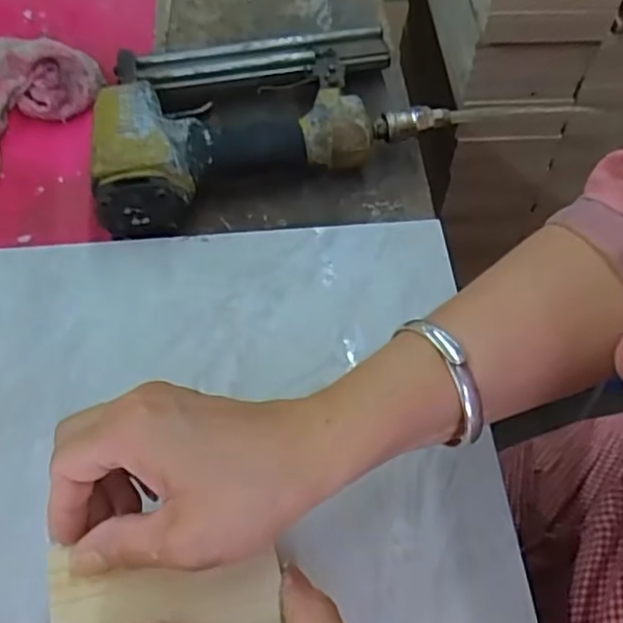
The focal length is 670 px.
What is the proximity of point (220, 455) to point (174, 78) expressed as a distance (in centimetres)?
33.8

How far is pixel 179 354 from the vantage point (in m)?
0.412

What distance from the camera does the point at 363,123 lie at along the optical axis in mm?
458

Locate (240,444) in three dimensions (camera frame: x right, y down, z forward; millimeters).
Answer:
(-29, 52, 265)

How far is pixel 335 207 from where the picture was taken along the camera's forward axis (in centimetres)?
48.7

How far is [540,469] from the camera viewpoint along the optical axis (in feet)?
1.532

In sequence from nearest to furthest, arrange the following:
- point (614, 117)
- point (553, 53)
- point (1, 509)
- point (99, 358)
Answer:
point (1, 509), point (99, 358), point (553, 53), point (614, 117)

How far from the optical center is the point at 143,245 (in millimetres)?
451

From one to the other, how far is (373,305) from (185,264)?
128mm

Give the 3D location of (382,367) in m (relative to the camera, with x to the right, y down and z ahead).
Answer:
(0.030, 0.024, 0.293)

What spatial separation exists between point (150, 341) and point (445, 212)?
1.330ft

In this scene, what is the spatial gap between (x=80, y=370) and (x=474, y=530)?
0.804ft

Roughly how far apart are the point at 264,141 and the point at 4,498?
0.279 meters

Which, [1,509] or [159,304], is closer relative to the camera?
[1,509]

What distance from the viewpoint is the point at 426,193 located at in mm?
493

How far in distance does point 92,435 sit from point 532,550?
29.3 centimetres

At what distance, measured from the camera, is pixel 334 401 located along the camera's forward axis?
11.16 inches

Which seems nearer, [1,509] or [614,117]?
[1,509]

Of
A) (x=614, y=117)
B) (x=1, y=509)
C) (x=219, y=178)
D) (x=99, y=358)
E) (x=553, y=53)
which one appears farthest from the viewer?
(x=614, y=117)

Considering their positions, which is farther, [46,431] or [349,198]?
[349,198]

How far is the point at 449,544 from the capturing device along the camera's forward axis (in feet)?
1.208

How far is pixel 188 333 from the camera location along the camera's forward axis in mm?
418

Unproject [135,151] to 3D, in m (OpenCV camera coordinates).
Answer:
(-0.116, -0.105, 0.428)
